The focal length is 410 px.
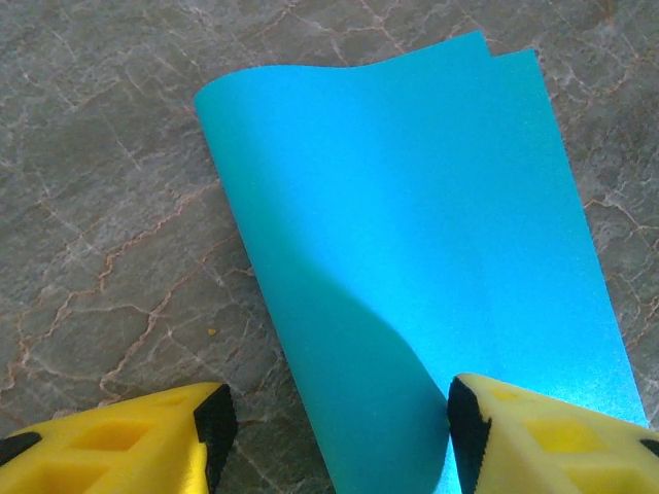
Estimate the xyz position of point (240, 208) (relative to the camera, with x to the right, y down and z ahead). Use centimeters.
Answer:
(-1.9, -0.9, 9.3)

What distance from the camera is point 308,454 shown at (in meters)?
0.098

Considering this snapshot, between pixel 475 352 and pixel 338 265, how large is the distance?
4.4 centimetres

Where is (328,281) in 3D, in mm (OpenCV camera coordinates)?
(1, 8, 91)

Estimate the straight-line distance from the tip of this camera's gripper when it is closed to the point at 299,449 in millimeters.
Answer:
16

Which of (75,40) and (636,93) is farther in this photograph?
(636,93)

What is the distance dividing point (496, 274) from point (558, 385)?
34 millimetres

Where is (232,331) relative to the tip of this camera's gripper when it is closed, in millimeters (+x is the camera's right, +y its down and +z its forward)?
(-23, -15, 3)

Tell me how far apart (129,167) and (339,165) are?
4.9 cm

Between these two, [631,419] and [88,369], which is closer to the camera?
[88,369]

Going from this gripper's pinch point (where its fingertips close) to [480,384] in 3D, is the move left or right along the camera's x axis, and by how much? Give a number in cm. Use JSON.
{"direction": "right", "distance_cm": 3.1}

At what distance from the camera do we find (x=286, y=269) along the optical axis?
0.296 ft

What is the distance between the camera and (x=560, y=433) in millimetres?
69

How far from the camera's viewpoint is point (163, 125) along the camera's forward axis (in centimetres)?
9.6

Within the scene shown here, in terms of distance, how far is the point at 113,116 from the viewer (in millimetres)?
94

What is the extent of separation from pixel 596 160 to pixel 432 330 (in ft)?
0.232

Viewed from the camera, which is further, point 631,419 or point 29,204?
point 631,419

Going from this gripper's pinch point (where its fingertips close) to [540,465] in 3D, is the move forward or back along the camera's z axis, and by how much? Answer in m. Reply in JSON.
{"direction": "back", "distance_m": 0.038}

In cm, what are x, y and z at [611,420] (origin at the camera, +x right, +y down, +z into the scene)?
(4.8, 2.9, 6.7)

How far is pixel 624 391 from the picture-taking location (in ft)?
0.366

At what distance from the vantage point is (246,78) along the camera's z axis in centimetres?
9.1

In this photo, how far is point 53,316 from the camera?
90 millimetres

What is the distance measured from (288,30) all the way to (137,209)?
0.059m

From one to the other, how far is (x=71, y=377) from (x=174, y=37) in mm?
83

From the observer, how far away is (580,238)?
11.2 cm
